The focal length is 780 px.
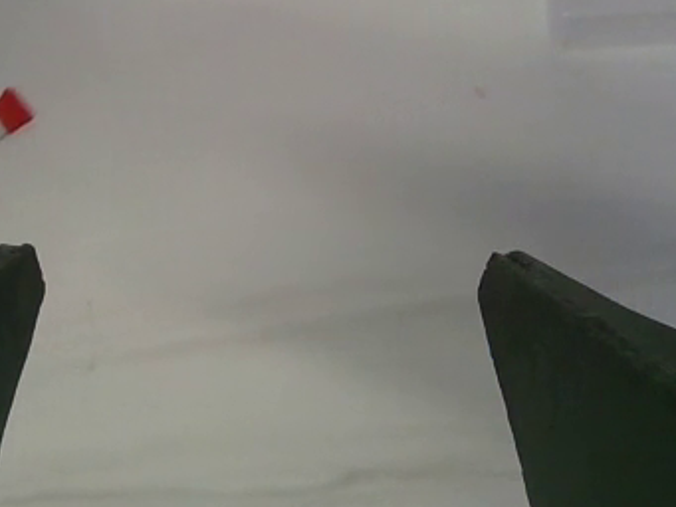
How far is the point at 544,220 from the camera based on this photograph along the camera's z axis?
268mm

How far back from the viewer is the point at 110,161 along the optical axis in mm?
301

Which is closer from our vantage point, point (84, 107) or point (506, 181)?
point (506, 181)

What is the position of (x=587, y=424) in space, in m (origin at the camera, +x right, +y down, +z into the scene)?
(0.033, 0.022, 0.109)

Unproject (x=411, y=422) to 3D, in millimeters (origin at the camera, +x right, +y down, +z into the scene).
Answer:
(23, 53, 255)

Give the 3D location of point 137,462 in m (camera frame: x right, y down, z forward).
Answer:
(-0.067, 0.069, 0.263)

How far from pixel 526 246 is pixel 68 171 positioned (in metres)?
0.176

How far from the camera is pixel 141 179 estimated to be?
0.296 m

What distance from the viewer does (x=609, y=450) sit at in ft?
0.339

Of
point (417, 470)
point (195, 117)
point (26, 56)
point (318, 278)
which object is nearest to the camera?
point (417, 470)

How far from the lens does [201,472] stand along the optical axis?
0.260 meters

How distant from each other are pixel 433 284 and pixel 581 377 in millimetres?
157

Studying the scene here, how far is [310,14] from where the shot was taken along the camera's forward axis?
30.6 centimetres

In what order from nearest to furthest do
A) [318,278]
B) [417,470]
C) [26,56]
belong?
1. [417,470]
2. [318,278]
3. [26,56]

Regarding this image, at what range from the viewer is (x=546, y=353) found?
12.4cm

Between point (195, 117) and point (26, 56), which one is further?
point (26, 56)

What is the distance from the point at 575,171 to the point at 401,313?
7.7cm

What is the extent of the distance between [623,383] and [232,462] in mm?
182

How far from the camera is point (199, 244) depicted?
28.4 centimetres

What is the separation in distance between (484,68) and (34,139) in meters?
0.182

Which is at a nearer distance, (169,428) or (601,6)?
(169,428)

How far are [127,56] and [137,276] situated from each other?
97 mm

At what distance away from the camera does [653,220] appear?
263mm
